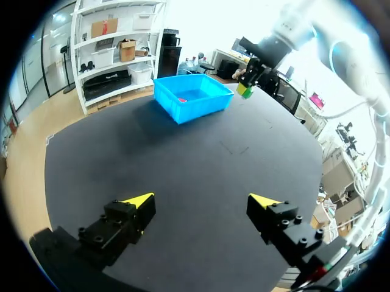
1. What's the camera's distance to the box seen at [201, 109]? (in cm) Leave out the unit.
35.7
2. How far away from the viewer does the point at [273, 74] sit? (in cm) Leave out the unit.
139.7
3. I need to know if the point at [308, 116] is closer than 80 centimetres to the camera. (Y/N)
N
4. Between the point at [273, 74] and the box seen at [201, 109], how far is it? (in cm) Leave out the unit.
176.1
